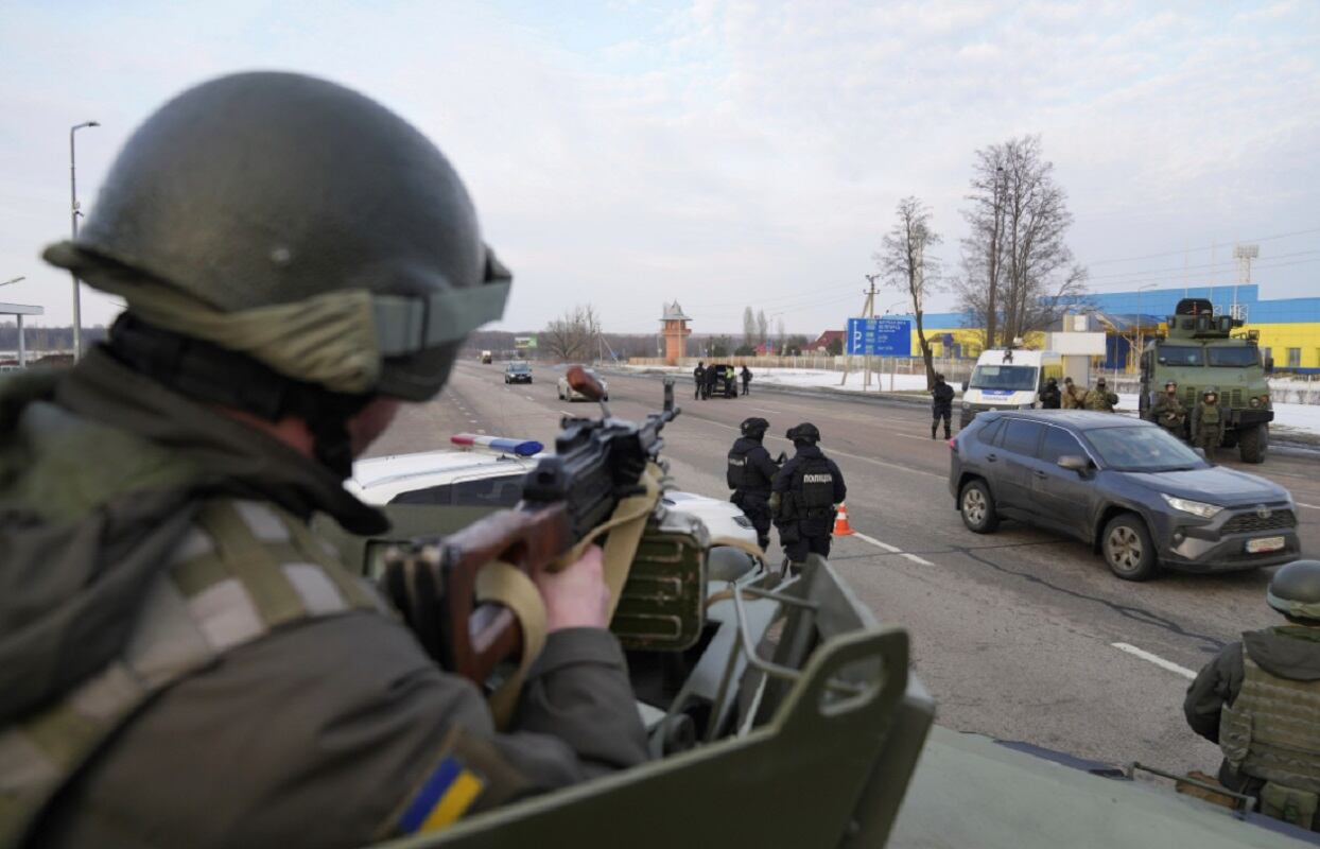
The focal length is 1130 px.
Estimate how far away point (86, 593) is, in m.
0.98
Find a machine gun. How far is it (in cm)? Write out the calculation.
Pixel: (522, 535)
Edge pixels: (418, 638), (672, 382)
Span in pixels = √((672 - 418)² + (638 - 382)²) = 361 px
True span ≈ 40.0 cm
Distance = focal length × true span / span in pixels = 1130 × 40.0 / 361 = 125.2 cm
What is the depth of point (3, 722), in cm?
97.6
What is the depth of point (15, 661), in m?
0.96
